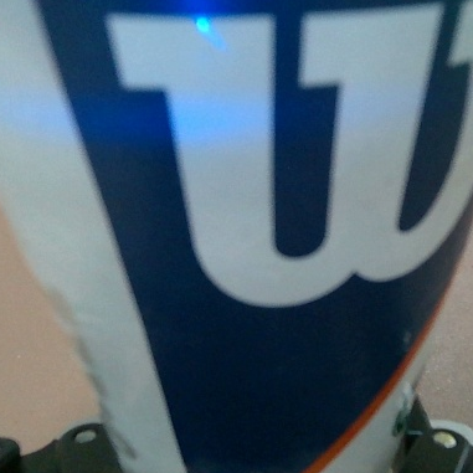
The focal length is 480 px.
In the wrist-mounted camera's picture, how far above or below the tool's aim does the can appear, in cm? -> Up 8.3 cm
